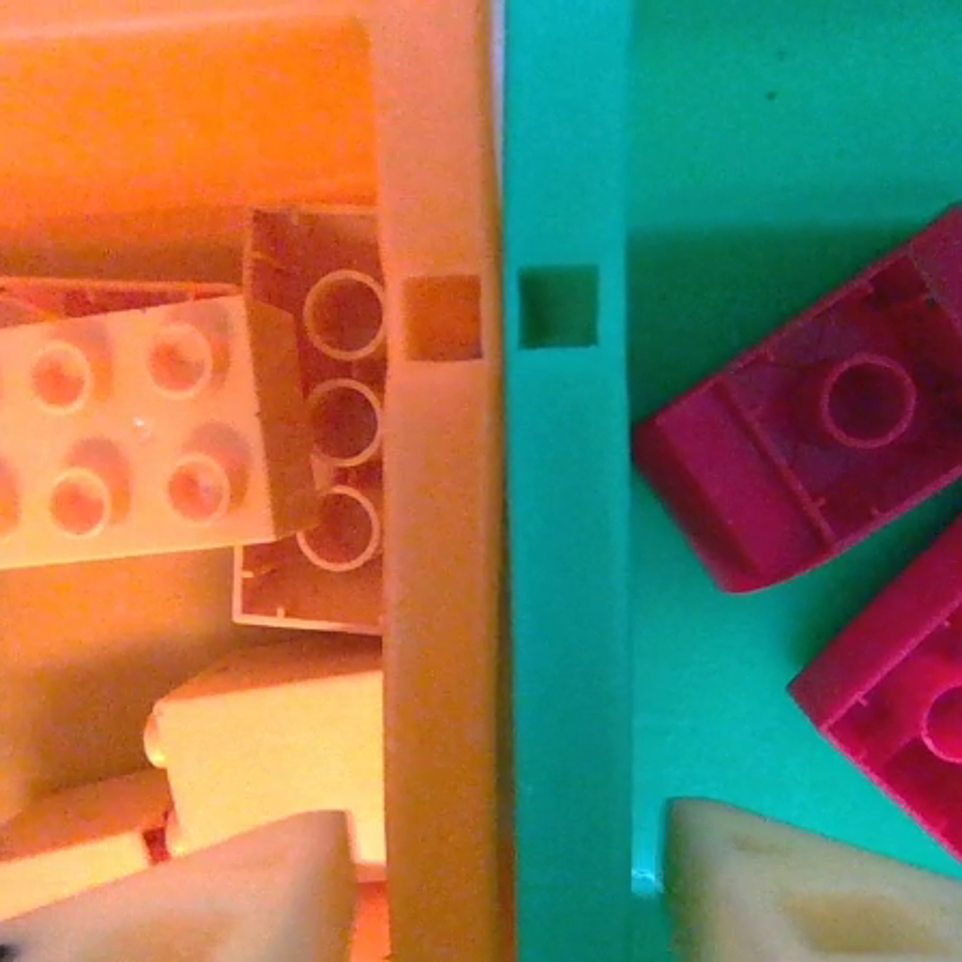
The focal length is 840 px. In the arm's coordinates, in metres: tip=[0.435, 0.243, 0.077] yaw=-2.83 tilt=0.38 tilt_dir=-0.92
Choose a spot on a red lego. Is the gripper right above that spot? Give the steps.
Red lego: at (922, 366)
Spot straight below the gripper: (507, 844)
Offset right in the image ≈ 0.059 m
Offset up in the image ≈ 0.055 m
Image right, in the arm's axes = (cos(yaw), sin(yaw)) = (cos(-2.83), sin(-2.83)) = (-0.952, -0.307)
Image up, in the arm's axes = (-sin(yaw), cos(yaw)) = (0.307, -0.952)
Move = offset right × image right + offset up × image up = 0.059 × (-0.952, -0.307) + 0.055 × (0.307, -0.952) = (-0.039, -0.070) m
New position = tip + move = (0.435, 0.243) + (-0.039, -0.070) = (0.396, 0.173) m
Length of the move = √((-0.039)² + (-0.070)²) = 0.080 m
Lined up (within 0.02 m)? 0.080 ≥ 0.02, so no
